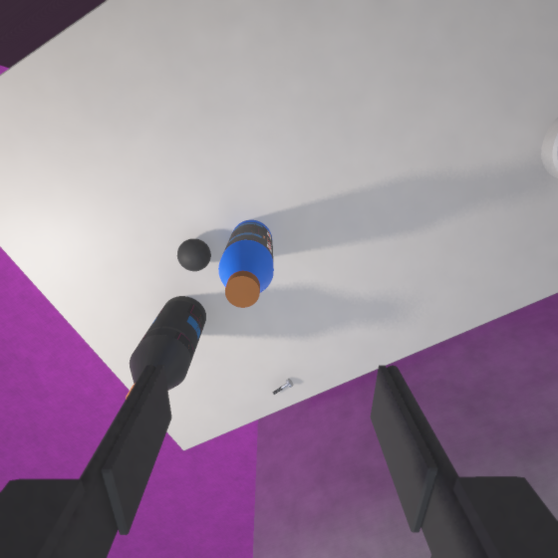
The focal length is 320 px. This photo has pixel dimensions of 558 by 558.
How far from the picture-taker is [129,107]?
36.7 centimetres

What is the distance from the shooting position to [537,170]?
0.408 metres

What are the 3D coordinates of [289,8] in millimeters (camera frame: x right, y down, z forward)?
(11, -287, 337)

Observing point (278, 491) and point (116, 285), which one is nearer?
point (116, 285)

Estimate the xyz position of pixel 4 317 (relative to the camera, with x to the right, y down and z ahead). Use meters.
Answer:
(-0.974, 0.136, 1.128)

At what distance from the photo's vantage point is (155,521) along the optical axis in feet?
5.169

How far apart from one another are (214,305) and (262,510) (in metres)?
0.541

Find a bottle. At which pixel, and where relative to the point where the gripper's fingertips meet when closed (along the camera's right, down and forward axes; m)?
(247, 263), offset (-0.026, -0.054, 0.180)

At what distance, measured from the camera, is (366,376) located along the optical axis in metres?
0.903

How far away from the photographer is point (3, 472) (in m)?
1.416

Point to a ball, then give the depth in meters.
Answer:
(193,254), 0.393 meters

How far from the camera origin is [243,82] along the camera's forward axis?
0.361 metres

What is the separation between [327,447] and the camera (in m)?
0.767

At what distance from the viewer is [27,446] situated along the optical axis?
1362 mm

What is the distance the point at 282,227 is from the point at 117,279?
9.56 inches

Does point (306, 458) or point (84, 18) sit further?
point (306, 458)

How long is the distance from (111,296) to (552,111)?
61.7cm

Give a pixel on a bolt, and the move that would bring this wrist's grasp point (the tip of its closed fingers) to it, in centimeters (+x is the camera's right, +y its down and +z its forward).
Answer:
(284,386), offset (1.1, 13.3, 40.1)

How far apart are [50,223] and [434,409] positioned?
0.807 m

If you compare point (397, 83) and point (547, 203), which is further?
point (547, 203)
